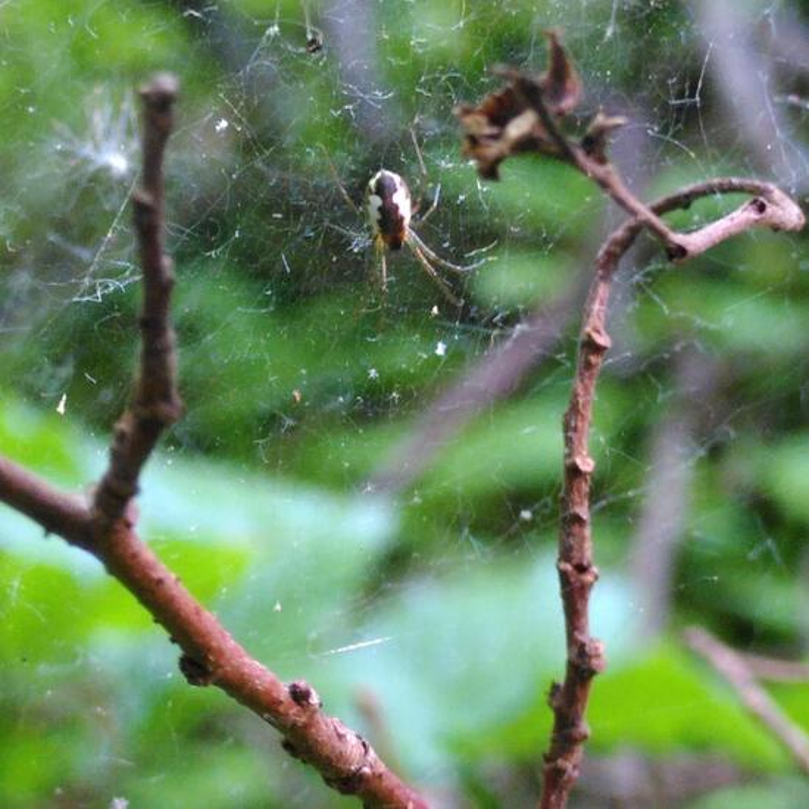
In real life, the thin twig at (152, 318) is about 2.9 centimetres long.
